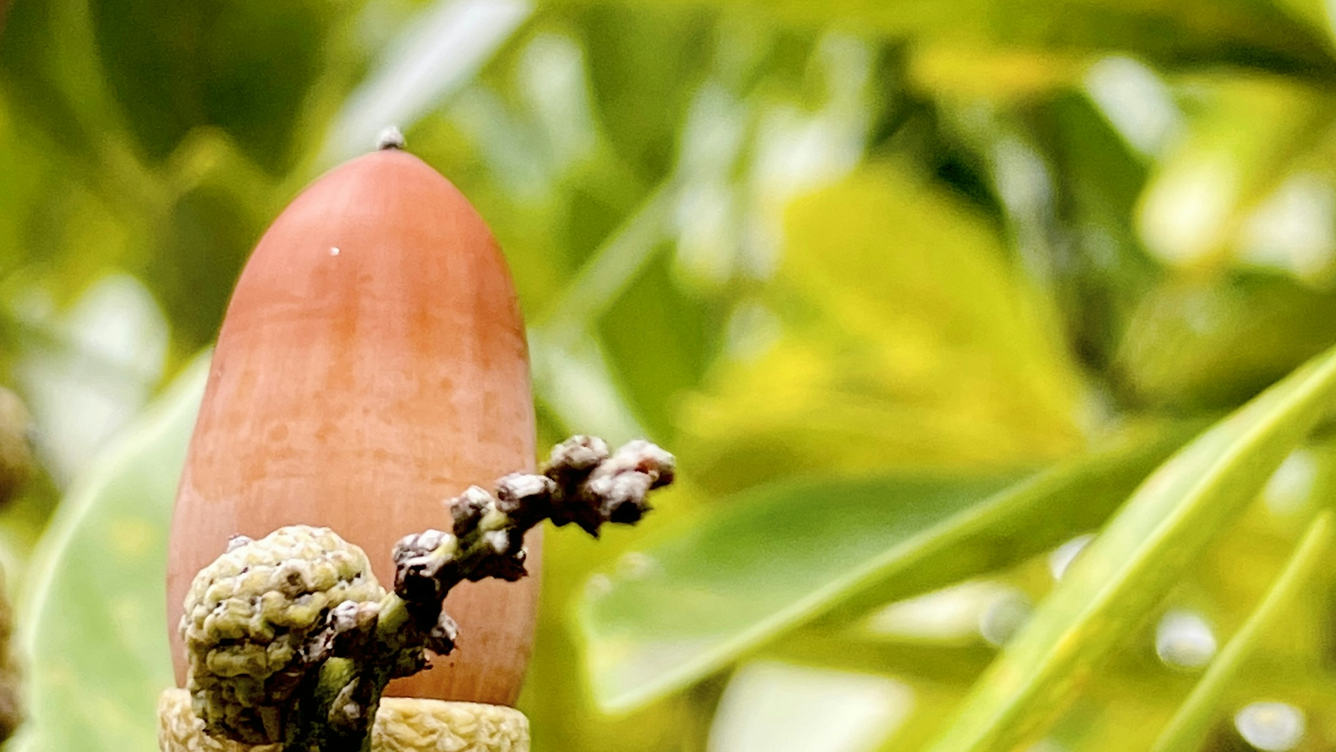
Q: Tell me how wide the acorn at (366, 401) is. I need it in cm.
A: 1.4 cm, roughly.
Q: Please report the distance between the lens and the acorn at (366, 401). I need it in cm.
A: Somewhere near 14.8 cm.
